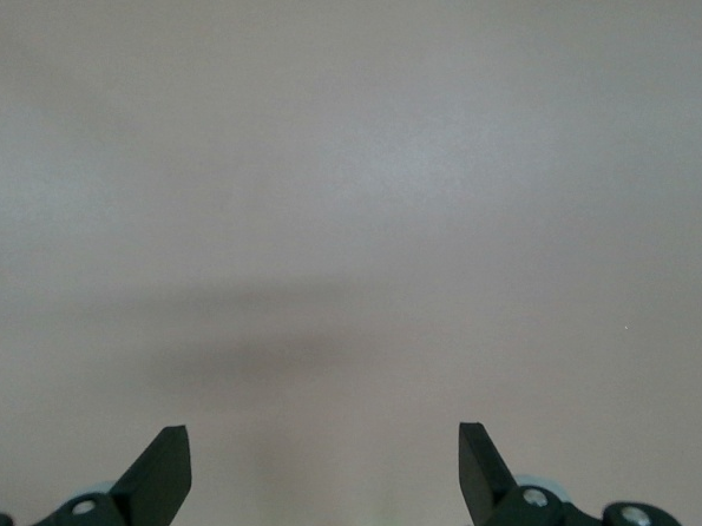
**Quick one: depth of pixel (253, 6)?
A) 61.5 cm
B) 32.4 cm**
A)

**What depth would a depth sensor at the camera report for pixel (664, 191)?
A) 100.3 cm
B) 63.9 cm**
B)

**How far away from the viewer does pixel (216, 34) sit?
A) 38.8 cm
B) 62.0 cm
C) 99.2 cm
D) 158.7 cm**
B)

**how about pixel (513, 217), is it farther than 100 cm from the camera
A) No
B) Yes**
A)

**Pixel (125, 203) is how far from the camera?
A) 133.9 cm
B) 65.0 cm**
B)

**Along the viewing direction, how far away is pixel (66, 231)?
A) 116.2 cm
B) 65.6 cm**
B)

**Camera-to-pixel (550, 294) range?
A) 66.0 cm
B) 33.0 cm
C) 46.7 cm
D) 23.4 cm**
A)

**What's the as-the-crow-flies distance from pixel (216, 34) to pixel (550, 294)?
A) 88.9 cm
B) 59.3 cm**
B)

